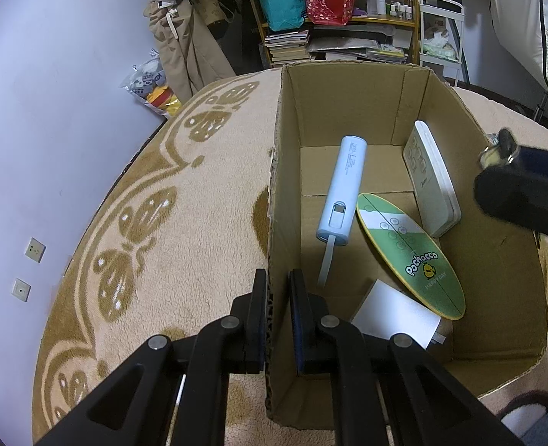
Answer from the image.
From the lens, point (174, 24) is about 64cm away.
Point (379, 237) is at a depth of 18cm.
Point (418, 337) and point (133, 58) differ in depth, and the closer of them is point (418, 337).
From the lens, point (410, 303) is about 14cm away.
